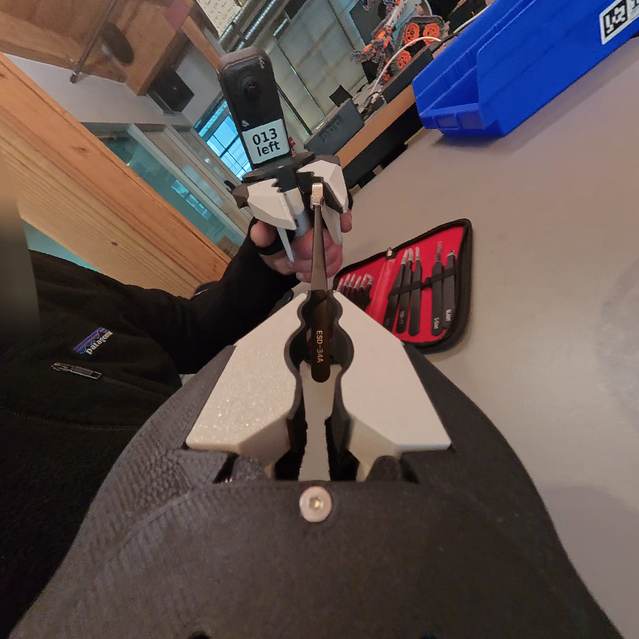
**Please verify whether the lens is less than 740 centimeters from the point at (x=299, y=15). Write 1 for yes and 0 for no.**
1

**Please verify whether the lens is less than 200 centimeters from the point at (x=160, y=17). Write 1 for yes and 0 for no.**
0

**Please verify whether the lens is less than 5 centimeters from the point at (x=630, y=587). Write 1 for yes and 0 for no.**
0

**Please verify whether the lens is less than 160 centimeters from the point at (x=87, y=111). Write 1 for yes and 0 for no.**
0

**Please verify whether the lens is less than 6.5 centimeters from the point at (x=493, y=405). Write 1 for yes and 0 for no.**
0

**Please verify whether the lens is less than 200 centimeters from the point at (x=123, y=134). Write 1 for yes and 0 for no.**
0

